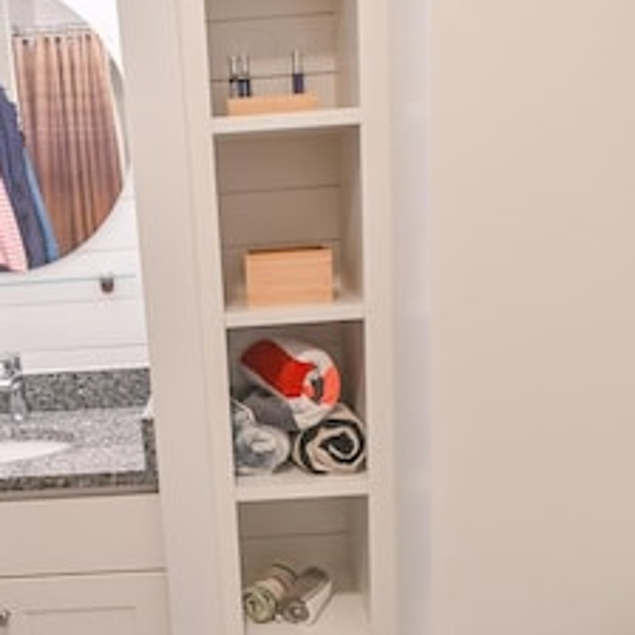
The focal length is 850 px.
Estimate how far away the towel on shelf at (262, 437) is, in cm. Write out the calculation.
Edge pixels: (242, 401), (242, 476)
True size: about 14.4 cm
Apparent size = 476 - 401 = 75 px
Depth = focal length * true size / apparent size = 850 * 14.4 / 75 = 163.2 cm
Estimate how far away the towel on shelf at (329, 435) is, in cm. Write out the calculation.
Edge pixels: (292, 447), (367, 447)
True size: about 14.3 cm
Apparent size = 367 - 292 = 75 px
Depth = focal length * true size / apparent size = 850 * 14.3 / 75 = 162.1 cm
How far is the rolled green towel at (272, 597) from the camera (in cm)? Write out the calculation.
Edge pixels: (270, 564), (270, 622)
True size: about 12.2 cm
Apparent size = 622 - 564 = 58 px
Depth = focal length * true size / apparent size = 850 * 12.2 / 58 = 178.8 cm
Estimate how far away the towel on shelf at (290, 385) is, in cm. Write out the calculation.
Edge pixels: (254, 340), (330, 415)
True size: about 20.2 cm
Apparent size = sqrt((330 - 254)^2 + (415 - 340)^2) = 107 px
Depth = focal length * true size / apparent size = 850 * 20.2 / 107 = 160.5 cm
